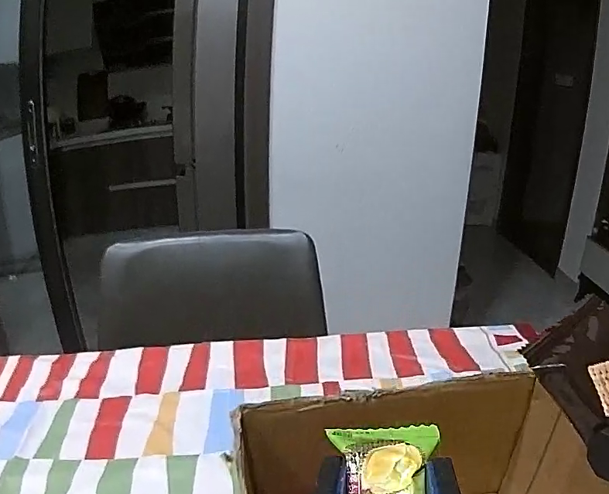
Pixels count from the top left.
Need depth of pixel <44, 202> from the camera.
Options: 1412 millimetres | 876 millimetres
1412 millimetres

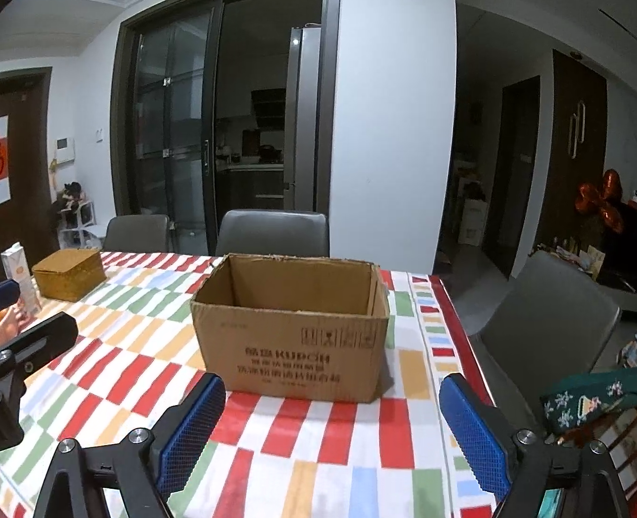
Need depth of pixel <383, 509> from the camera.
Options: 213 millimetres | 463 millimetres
213 millimetres

